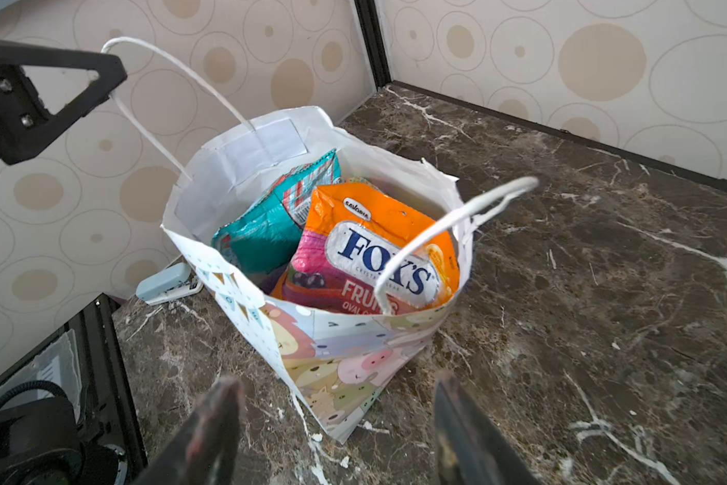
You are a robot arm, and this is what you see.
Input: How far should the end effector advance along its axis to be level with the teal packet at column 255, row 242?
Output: 173 millimeters
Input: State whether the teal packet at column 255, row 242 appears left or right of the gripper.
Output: Left
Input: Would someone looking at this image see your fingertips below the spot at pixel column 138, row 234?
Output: Yes
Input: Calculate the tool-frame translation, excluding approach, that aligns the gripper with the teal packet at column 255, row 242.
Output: 62 millimeters left, 68 millimeters down
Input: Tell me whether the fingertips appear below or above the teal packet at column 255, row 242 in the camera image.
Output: Below
